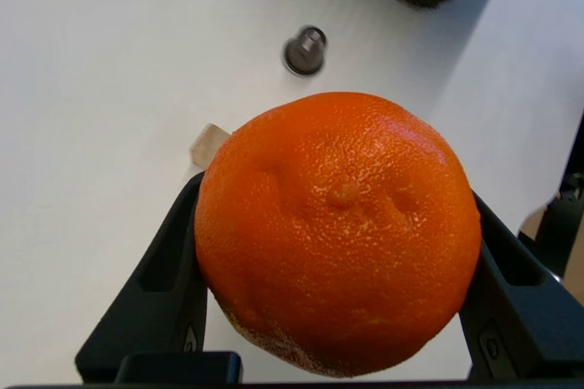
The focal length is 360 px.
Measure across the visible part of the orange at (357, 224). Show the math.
True size ≈ 6.1 cm
Edges: (215, 296), (464, 171)
Size in pixels = √((464 − 215)² + (296 − 171)²) = 279 px
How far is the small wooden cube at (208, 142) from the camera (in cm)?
24.0
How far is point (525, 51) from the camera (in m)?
0.36
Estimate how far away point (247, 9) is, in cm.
29.3
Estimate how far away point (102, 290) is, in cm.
22.6
